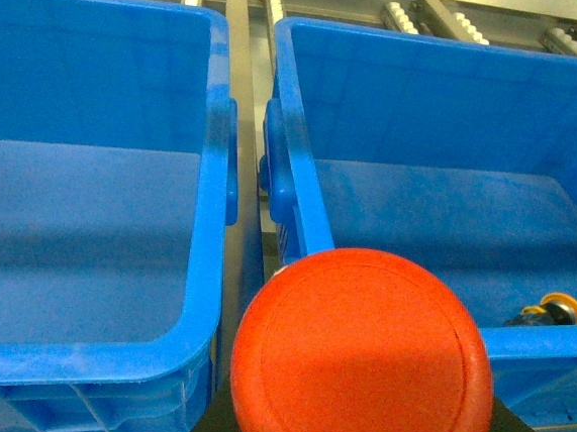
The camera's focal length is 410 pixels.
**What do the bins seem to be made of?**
They seem to be made of smooth moulded plastic.

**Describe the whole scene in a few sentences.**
Two open blue bins sit side by side with a narrow gap between them. A big round orange-red object fills the bottom middle of the view, and a small black and gold-coloured item is visible at the right. Some pale rails or rollers can be seen behind the bins at the top.

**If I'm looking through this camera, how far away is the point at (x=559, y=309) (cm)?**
35.4

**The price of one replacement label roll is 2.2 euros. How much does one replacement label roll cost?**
2.2 euros

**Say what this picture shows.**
It shows a close view of a rounded orange-red object in front of a pair of open blue containers.

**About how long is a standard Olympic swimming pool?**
A standard Olympic swimming pool is 50 metres long.

